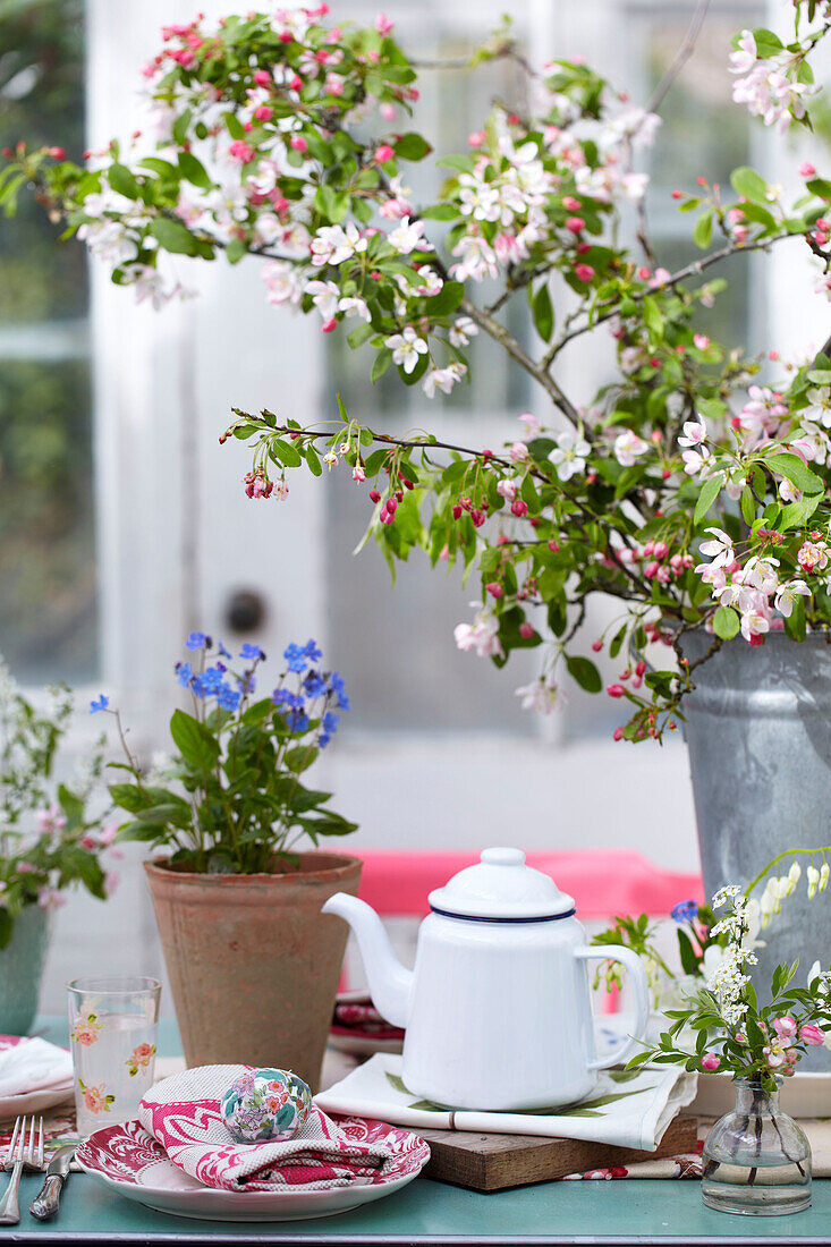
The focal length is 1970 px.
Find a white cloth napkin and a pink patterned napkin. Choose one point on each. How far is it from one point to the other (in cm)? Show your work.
White cloth napkin: pixel (587, 1120), depth ≈ 129.3 cm
Pink patterned napkin: pixel (251, 1162), depth ≈ 119.9 cm
Offset in the image plane ≈ 21.3 cm
Depth offset = 129.3 − 119.9 = 9.4 cm
Straight-line distance = √(offset in the image plane² + depth offset²) = √(21.3² + 9.4²) = 23.3 cm
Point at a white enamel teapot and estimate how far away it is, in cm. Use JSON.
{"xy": [495, 990], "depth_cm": 129.3}
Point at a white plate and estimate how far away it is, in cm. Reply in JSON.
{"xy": [205, 1202], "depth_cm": 119.3}
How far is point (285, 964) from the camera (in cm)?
140.7
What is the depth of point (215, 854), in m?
1.48
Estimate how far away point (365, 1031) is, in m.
1.56
